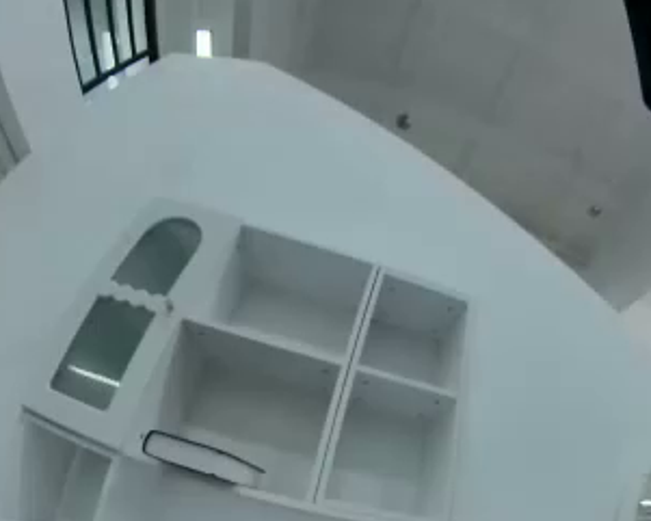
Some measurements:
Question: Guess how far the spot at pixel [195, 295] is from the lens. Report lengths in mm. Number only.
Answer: 817

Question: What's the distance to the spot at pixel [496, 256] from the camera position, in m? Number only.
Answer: 1.364

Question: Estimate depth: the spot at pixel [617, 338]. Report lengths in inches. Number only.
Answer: 44.8

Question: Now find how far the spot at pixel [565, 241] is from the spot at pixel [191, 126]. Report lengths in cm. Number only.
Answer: 446.8

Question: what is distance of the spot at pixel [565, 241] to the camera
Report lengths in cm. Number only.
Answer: 387.3

